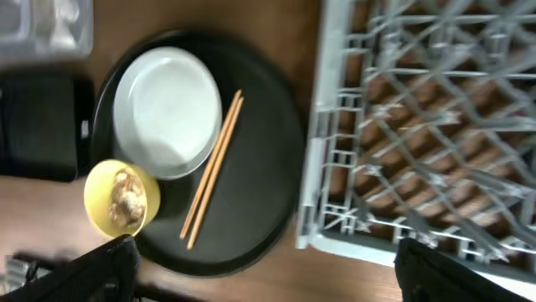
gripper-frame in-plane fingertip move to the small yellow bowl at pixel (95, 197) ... 0.276 m left / 0.178 m down
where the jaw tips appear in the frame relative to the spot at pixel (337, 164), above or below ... below
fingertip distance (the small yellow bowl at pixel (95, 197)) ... 0.437 m
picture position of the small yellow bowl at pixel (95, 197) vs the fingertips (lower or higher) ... higher
